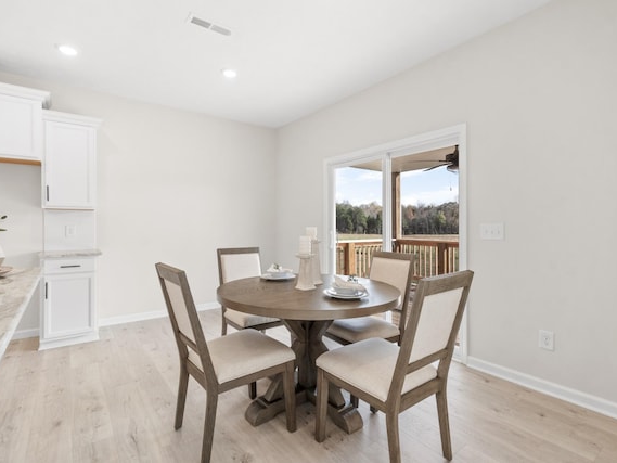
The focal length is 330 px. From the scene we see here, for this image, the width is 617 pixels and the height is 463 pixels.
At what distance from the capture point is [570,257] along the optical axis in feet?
7.22

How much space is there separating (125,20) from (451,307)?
9.45 ft

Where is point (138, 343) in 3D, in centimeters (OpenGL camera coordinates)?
(-167, -109, -317)

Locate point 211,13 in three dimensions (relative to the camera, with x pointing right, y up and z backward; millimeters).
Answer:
(-685, 1542, -2308)

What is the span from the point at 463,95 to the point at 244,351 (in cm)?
258

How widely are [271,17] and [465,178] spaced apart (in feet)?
6.37

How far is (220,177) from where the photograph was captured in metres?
4.53

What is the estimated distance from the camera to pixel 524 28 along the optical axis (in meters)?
2.38

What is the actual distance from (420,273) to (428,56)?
2.00 m

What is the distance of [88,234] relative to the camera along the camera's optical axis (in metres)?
3.50

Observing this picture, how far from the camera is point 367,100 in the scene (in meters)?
3.56

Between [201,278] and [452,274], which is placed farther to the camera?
[201,278]

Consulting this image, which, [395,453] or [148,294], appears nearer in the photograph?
[395,453]

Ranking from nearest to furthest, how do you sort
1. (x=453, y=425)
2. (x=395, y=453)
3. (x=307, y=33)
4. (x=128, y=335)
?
(x=395, y=453) < (x=453, y=425) < (x=307, y=33) < (x=128, y=335)

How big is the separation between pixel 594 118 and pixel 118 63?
375 centimetres

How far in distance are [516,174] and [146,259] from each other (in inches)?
152

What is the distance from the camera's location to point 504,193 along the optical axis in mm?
2494

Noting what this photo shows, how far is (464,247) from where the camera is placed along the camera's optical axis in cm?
273

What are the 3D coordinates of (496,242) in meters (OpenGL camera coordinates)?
(1.43, -0.08, -2.55)

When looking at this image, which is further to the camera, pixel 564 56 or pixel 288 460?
pixel 564 56

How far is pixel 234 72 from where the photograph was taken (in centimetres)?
318

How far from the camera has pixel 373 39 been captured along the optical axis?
8.64ft

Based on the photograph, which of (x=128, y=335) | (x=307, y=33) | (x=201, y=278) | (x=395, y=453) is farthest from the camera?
(x=201, y=278)
